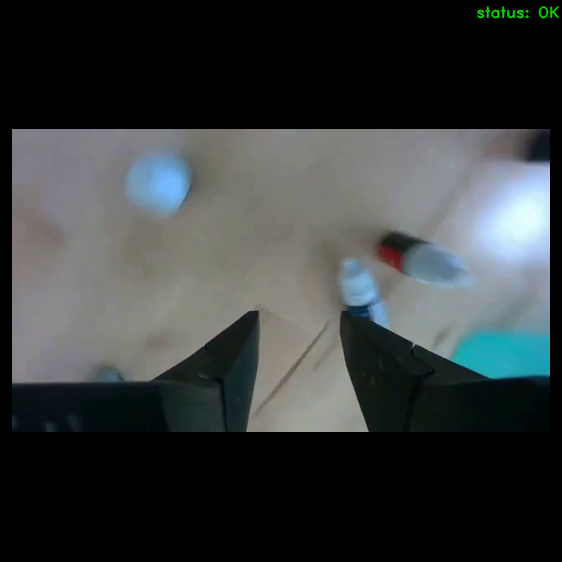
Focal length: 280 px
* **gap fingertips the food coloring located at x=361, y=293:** 56 millimeters
